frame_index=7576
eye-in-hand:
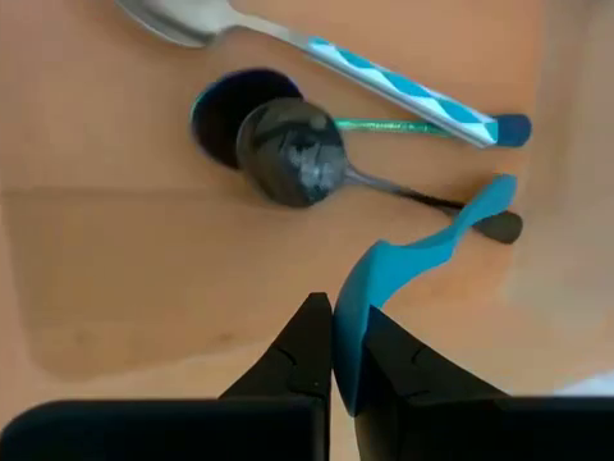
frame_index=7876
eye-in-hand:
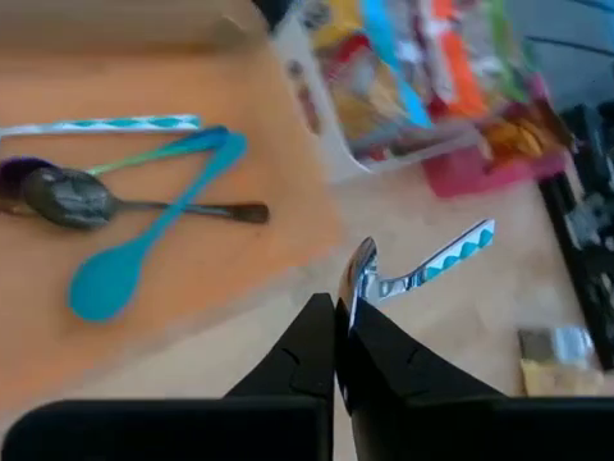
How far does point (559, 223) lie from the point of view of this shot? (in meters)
0.677

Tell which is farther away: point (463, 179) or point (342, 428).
point (463, 179)

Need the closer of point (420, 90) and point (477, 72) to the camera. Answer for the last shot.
point (420, 90)

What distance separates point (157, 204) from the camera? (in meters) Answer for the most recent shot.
0.278

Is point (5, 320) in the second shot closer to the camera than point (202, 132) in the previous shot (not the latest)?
nope

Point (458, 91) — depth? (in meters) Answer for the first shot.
0.189

